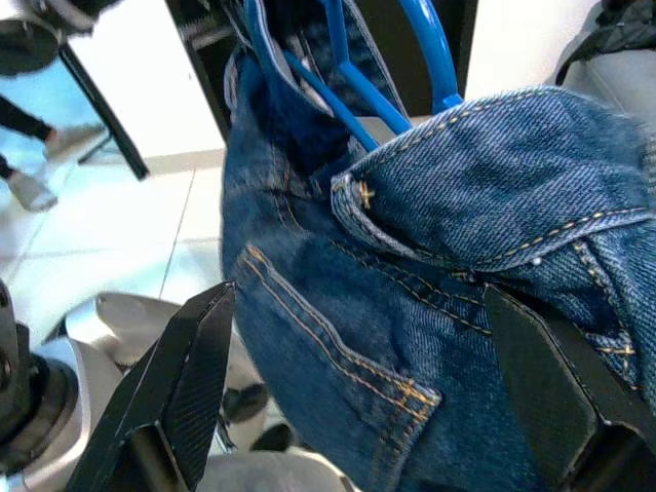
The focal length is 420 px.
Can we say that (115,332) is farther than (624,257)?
Yes

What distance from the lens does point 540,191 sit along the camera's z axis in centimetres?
9.4

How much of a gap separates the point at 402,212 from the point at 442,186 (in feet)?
0.04

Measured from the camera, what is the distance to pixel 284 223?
21.0 cm

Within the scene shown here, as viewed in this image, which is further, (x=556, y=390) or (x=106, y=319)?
(x=106, y=319)

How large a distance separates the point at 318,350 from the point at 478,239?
0.272 feet

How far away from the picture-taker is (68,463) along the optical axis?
0.29 m

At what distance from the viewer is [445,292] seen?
13.2cm

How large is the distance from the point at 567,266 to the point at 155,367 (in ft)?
0.29

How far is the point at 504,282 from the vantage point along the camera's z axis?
4.01 inches

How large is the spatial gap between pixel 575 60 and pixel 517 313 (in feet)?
3.44

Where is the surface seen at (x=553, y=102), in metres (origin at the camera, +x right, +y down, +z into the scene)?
(0.051, -0.032, 0.092)

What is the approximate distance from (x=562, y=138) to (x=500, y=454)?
83 millimetres

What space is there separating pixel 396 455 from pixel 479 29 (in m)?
1.03

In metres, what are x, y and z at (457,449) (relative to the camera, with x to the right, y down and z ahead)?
(0.038, 0.060, 0.122)

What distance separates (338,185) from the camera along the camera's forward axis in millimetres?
117

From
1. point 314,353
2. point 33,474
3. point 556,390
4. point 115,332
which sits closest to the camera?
point 556,390

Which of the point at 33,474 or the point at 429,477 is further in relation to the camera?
the point at 33,474

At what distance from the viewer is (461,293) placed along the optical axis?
127 millimetres

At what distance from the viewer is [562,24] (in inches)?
36.30

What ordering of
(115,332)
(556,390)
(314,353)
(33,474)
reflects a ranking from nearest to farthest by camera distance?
1. (556,390)
2. (314,353)
3. (33,474)
4. (115,332)

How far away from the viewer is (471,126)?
9.4cm

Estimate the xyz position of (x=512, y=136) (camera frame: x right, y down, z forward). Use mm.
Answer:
(42, -25, 93)
